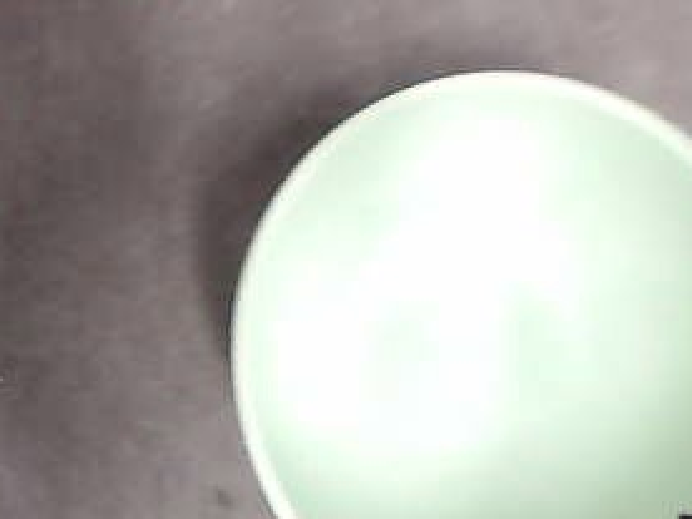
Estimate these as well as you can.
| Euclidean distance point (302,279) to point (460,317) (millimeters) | 53 |
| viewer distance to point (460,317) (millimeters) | 305 |
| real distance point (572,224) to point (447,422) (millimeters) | 63 |
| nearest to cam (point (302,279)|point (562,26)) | point (302,279) |
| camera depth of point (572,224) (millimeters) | 302 |
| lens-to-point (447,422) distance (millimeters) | 298 |
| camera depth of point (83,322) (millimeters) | 294 |
